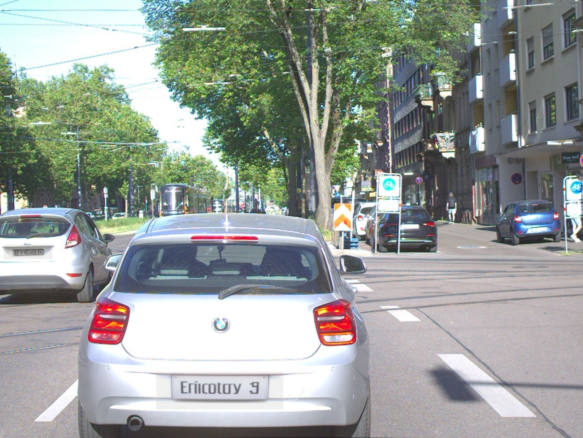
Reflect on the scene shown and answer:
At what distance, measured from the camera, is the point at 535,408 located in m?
9.20

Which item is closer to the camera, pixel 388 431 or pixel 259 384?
pixel 259 384

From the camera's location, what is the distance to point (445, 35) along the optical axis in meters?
47.2

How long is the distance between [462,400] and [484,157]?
201 ft

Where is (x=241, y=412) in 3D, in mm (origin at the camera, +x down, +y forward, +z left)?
(1035, 6749, 271)

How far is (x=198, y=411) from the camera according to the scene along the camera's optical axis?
6.63 m

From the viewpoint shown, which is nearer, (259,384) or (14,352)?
(259,384)

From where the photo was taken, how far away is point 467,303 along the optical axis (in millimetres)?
17587

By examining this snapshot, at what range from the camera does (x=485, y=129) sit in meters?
67.6

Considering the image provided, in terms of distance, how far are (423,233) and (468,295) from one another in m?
18.5

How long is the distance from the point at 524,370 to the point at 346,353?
15.4ft

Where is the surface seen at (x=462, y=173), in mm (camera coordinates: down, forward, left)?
(-2897, 79711, -10964)

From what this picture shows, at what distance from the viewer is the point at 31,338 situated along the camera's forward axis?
13.8 meters

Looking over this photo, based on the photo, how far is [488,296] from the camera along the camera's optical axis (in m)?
18.9

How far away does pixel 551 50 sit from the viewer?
172ft

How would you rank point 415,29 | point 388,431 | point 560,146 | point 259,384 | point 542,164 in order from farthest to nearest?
point 542,164, point 415,29, point 560,146, point 388,431, point 259,384

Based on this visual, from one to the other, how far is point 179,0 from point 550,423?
4302 centimetres

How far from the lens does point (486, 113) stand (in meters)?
69.5

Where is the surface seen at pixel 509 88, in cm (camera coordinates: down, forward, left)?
(-641, 6186, -1081)

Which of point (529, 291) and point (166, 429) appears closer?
point (166, 429)

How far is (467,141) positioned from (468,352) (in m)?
65.4

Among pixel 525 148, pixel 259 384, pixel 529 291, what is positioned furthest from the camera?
pixel 525 148

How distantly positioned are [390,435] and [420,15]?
3915cm
